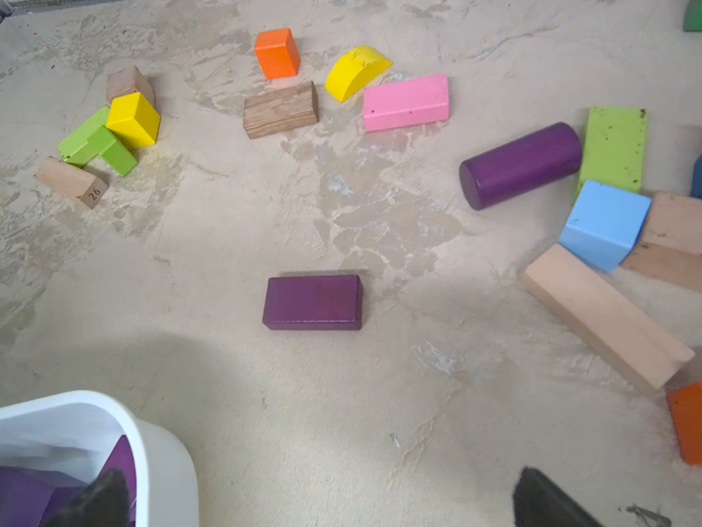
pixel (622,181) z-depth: 230 mm
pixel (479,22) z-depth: 329 mm
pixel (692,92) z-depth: 264 mm
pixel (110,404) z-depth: 176 mm
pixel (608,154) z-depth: 238 mm
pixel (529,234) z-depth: 245 mm
